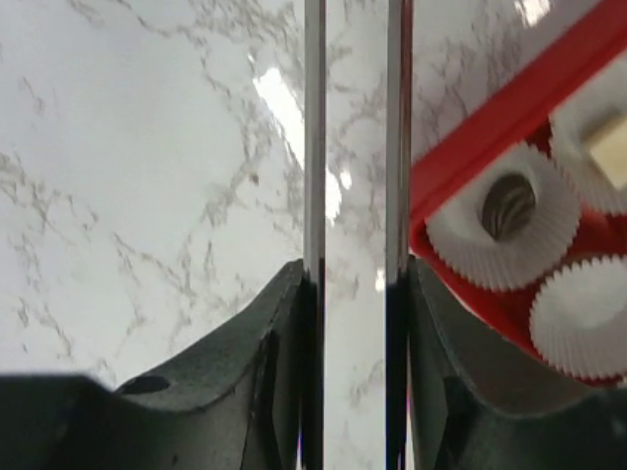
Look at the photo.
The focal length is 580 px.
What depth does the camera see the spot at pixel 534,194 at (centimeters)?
around 28.5 centimeters
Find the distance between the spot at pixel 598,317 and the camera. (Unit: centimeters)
around 30.6 centimeters
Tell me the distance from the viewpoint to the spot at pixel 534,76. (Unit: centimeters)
around 25.2 centimeters
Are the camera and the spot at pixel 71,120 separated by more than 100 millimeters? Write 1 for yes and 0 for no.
1
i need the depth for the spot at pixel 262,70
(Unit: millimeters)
around 285 millimeters
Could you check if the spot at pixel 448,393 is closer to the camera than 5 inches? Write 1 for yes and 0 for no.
1
